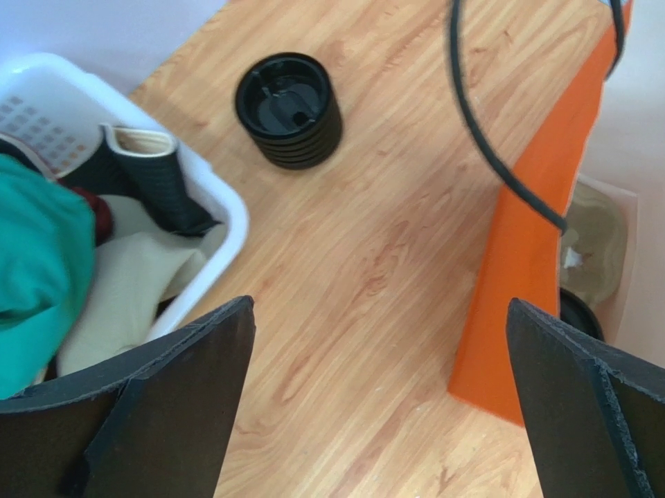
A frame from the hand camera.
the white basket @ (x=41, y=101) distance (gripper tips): 421 mm
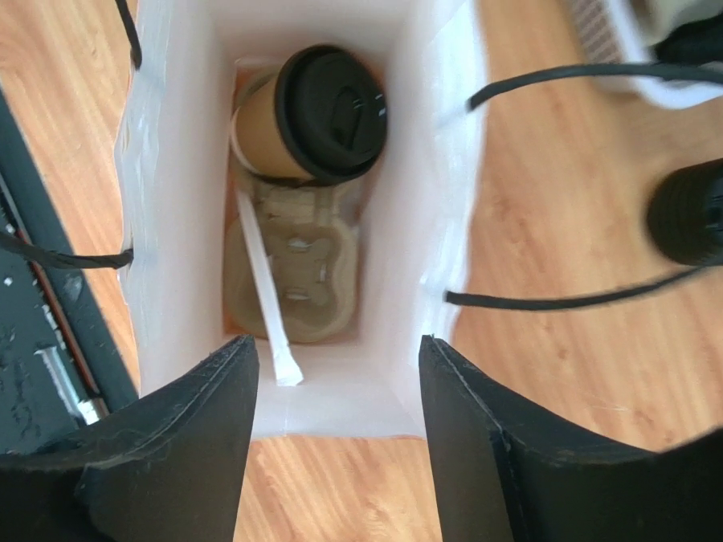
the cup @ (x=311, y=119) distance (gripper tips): 212 mm
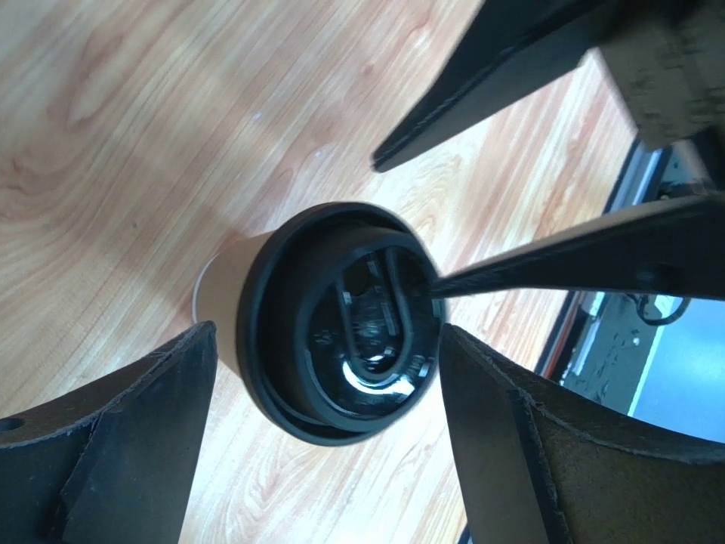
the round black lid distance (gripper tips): 14 mm
